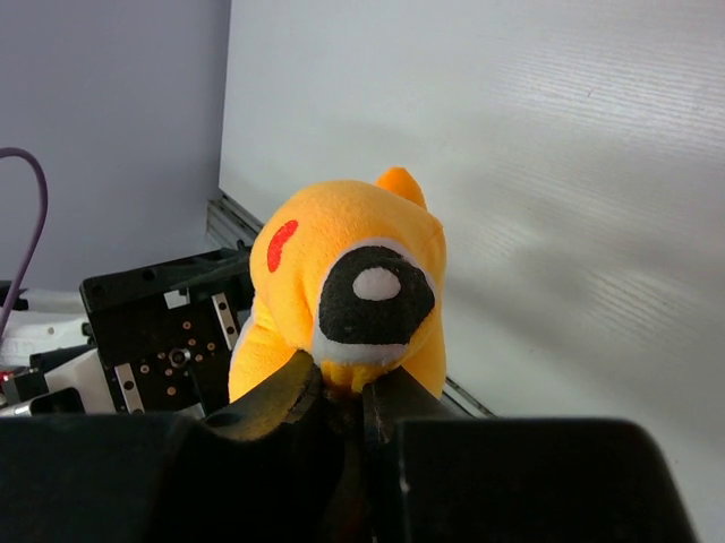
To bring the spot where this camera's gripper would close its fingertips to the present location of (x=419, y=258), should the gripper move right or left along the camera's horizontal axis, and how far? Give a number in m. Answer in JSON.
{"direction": "right", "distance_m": 0.020}

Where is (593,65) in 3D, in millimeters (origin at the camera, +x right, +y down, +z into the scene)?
(164, -151, 318)

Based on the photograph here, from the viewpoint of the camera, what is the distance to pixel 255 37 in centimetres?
68.1

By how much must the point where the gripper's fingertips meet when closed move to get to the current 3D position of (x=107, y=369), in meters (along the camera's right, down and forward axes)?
(-0.166, 0.044, 0.146)

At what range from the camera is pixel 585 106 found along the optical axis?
0.33m

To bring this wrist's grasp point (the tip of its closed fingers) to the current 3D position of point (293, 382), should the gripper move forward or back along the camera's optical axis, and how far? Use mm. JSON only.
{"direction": "back", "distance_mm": 57}

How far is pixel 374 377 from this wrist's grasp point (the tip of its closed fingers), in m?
0.05

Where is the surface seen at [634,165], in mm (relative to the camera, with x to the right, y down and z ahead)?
(187, -76, 307)

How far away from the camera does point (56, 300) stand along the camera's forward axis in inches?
20.92

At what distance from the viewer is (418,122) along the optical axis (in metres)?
0.45

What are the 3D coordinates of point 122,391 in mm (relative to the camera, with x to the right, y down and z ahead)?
(-163, 79, 300)

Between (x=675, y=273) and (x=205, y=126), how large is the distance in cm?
79.3

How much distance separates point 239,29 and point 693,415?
0.77 meters

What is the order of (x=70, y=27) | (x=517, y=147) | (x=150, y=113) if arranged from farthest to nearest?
(x=150, y=113), (x=70, y=27), (x=517, y=147)

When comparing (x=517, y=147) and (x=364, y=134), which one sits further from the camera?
(x=364, y=134)

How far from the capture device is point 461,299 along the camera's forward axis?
445 mm

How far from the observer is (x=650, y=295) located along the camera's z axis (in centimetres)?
31.1

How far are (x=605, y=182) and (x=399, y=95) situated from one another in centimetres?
23.5

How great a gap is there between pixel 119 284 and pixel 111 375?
6.1cm

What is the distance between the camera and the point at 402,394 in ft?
0.28

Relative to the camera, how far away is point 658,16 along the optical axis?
0.933 feet

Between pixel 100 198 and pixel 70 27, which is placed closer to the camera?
pixel 70 27

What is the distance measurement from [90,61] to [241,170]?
0.28 metres

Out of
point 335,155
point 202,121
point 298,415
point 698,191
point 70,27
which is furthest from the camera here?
point 202,121

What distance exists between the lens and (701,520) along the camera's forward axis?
307 mm

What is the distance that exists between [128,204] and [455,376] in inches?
26.69

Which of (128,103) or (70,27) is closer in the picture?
(70,27)
